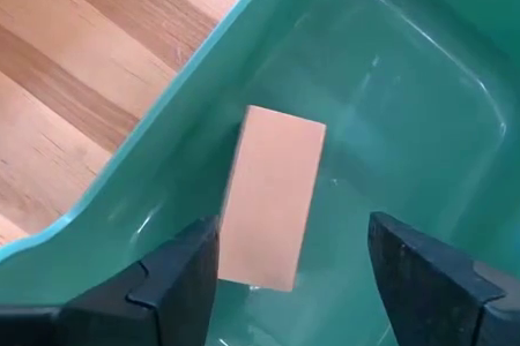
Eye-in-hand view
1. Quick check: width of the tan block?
The width across the tan block works out to 3.0 centimeters.
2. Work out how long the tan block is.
The real-world length of the tan block comes to approximately 6.1 centimeters.
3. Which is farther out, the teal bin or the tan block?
Between the teal bin and the tan block, the object deeper in the scene is the teal bin.
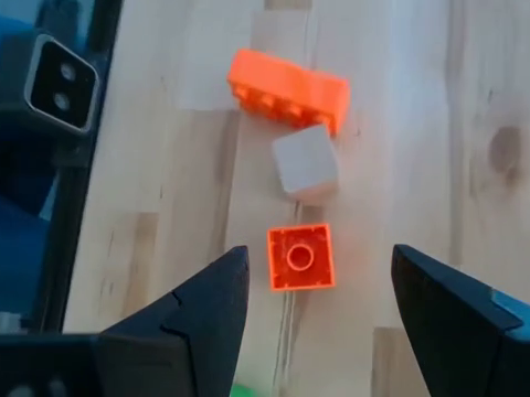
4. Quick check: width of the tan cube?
The width across the tan cube works out to 3.0 centimeters.
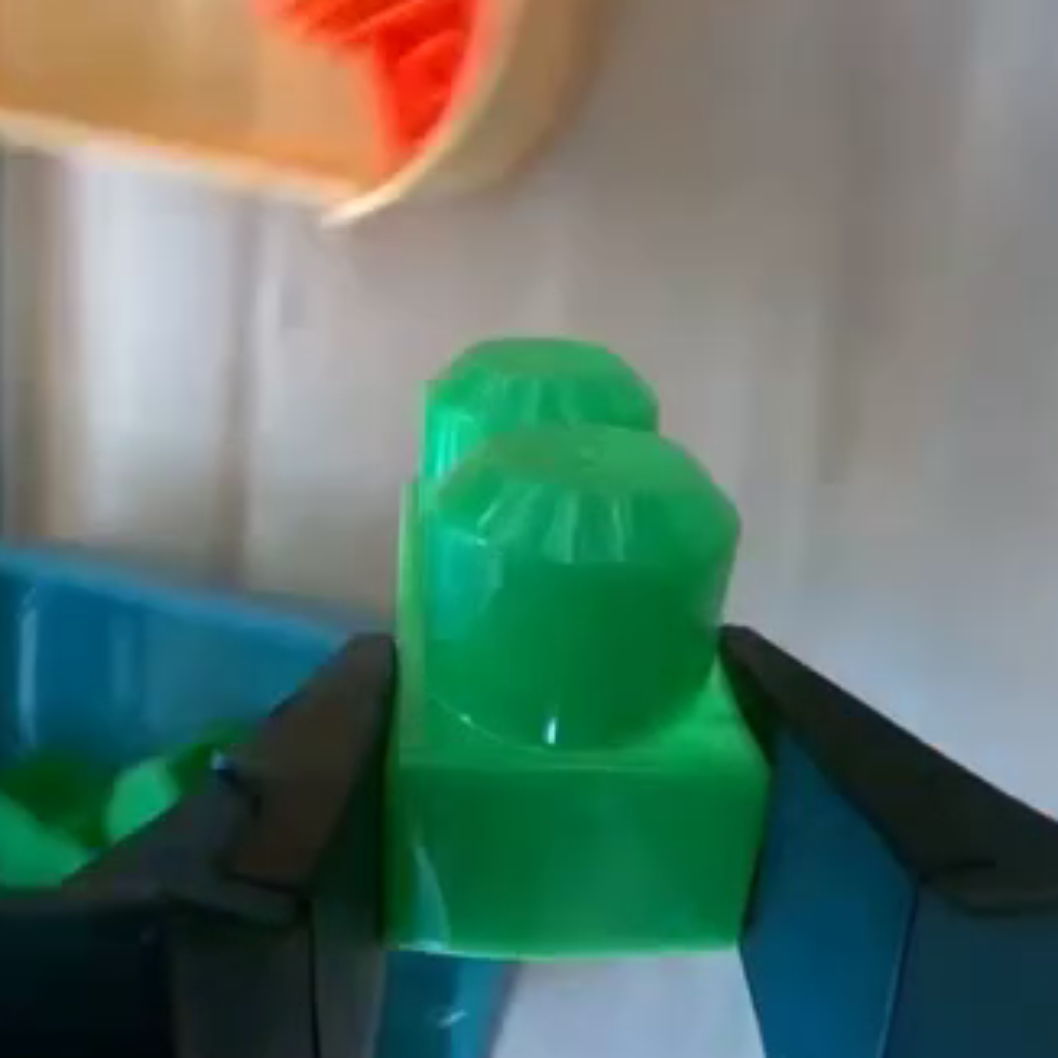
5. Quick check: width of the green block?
The width across the green block works out to 2.8 centimeters.
